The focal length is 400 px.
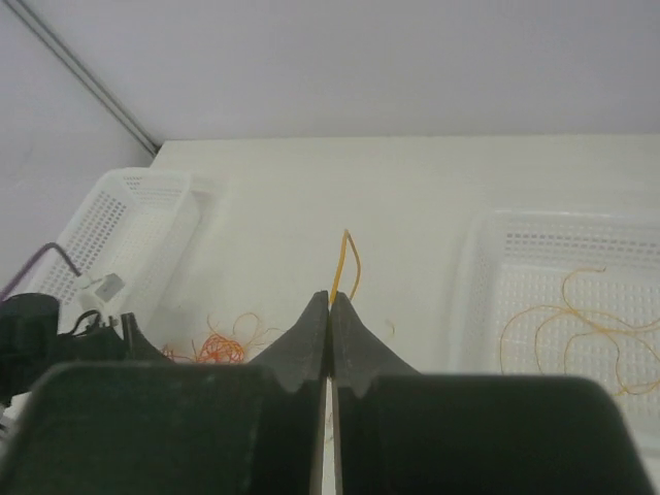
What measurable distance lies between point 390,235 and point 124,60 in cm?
68.2

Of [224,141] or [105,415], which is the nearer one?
[105,415]

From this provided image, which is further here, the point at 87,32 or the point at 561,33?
the point at 87,32

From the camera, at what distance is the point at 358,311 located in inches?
26.15

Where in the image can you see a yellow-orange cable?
(342, 263)

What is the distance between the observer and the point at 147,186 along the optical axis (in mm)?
894

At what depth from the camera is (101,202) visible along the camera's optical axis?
89.3cm

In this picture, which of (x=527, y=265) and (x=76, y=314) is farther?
(x=76, y=314)

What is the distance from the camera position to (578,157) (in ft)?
2.295

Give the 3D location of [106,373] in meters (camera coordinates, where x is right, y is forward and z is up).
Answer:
(-0.019, 0.033, -0.010)

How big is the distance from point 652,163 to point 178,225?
0.848 metres

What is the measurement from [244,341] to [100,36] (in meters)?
0.687

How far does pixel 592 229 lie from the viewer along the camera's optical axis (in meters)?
0.511

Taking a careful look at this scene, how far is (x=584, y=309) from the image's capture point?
538 millimetres

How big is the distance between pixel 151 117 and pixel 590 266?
1.003 m

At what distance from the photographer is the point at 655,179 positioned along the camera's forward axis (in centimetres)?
64.3

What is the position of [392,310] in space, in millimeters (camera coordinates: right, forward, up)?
(99, 648, -96)

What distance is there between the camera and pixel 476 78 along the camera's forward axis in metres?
0.685
